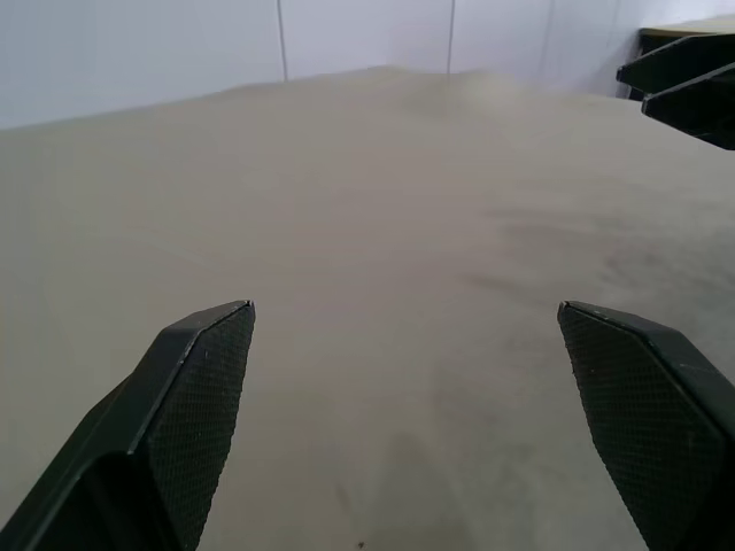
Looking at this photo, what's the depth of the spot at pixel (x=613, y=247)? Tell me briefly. 28.2 cm or so.
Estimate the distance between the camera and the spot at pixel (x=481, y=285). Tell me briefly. Somewhere near 24.7 cm.
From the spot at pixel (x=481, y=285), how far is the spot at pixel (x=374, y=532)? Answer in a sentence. The distance is about 14.7 cm.
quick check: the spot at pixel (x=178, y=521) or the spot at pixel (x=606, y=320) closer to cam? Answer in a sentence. It's the spot at pixel (x=178, y=521).
